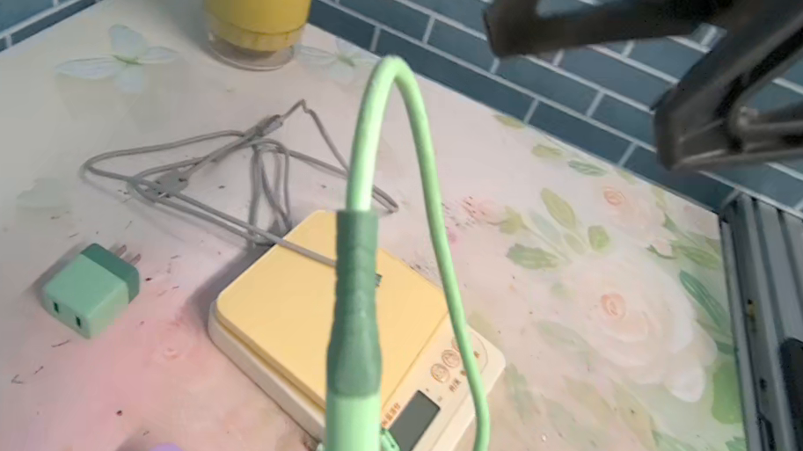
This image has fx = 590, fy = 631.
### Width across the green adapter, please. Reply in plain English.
Close to 0.050 m.

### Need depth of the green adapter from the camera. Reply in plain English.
Estimated at 0.373 m.

